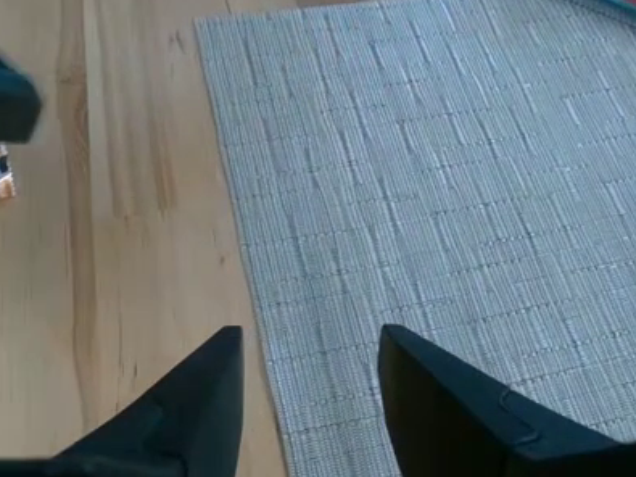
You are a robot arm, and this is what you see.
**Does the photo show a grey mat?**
yep

